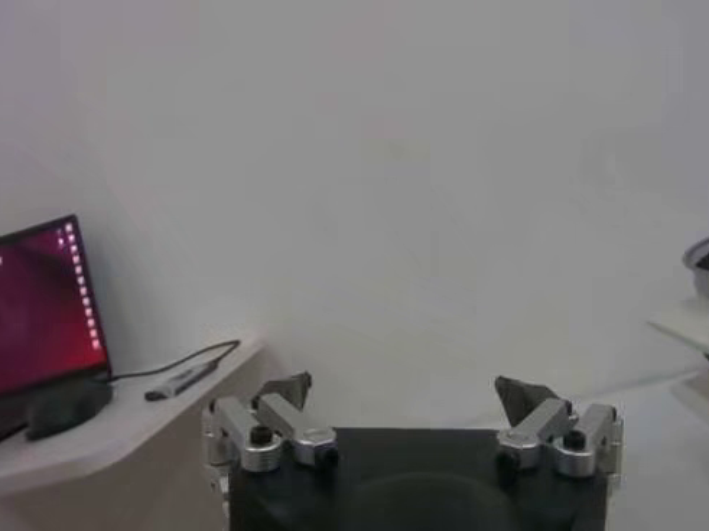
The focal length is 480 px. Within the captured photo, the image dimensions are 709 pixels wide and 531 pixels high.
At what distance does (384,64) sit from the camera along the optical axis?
0.65 m

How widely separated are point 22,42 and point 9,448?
0.59 meters

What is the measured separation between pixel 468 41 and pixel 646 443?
540 mm

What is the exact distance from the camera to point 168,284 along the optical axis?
2.469 feet

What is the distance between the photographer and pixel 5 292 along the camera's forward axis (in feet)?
2.54

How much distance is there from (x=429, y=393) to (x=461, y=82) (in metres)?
0.44

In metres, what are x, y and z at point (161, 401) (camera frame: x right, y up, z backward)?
(-0.201, -0.143, -0.508)

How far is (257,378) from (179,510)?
285 millimetres

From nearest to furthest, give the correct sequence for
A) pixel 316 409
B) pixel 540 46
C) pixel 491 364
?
pixel 540 46 < pixel 491 364 < pixel 316 409

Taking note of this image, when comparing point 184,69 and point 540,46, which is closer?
point 540,46

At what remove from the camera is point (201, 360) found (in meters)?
0.67

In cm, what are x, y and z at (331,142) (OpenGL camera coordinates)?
(-3.1, 17.3, -67.3)

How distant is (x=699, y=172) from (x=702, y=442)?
0.34m

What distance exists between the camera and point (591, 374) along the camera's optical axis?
2.121 feet

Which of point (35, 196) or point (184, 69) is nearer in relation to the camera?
point (184, 69)

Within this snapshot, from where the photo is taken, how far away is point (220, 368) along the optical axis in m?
0.59

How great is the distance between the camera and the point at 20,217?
0.79 m

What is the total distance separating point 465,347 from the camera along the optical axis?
0.68 m

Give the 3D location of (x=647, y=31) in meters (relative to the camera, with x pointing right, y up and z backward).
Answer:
(0.375, 0.300, -0.578)

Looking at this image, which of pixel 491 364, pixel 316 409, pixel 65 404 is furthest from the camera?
pixel 316 409

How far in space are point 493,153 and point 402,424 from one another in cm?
41.5

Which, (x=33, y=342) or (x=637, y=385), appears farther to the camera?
(x=33, y=342)

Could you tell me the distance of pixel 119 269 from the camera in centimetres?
76.6
